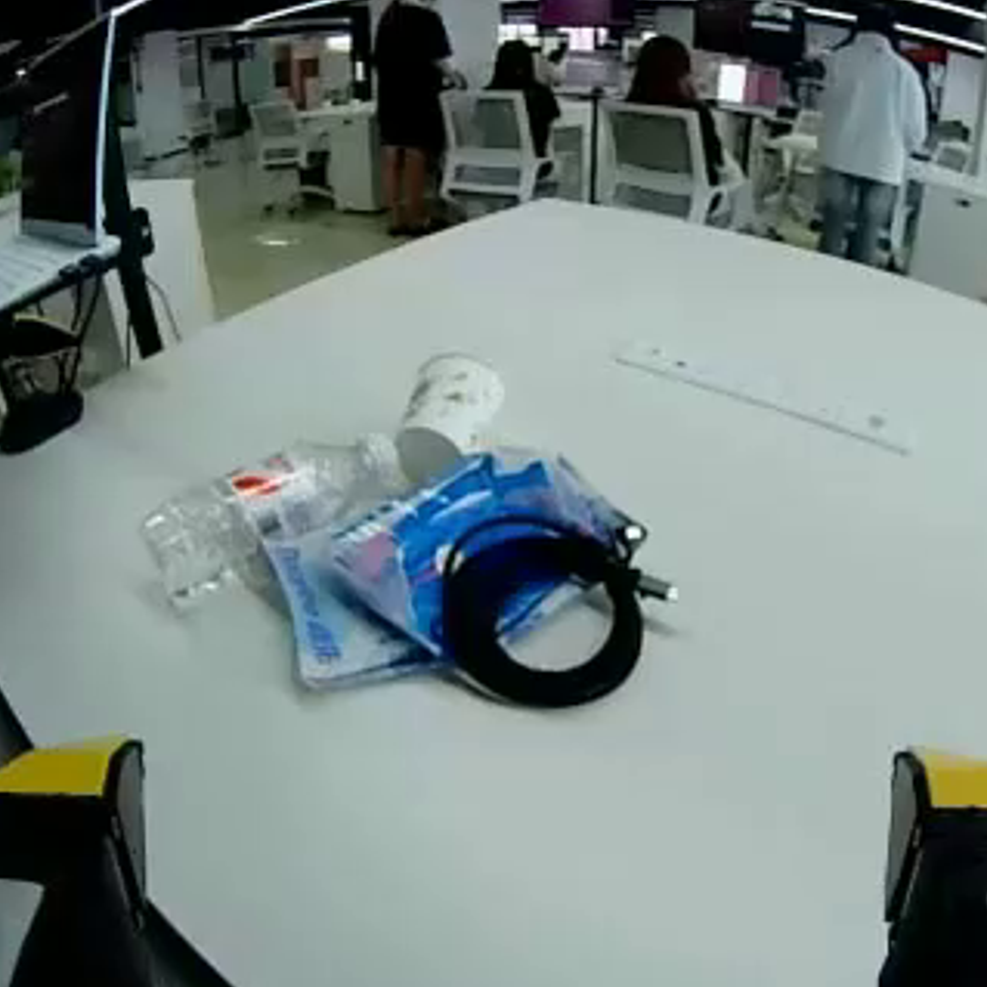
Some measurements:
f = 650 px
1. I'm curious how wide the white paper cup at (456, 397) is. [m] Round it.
0.05 meters.
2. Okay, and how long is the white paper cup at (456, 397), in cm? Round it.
10 centimeters.
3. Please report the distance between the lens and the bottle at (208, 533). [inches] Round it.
14 inches.
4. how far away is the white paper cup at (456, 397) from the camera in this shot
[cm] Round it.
45 centimeters.
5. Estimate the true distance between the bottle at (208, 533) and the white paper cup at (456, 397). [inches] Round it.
7 inches.
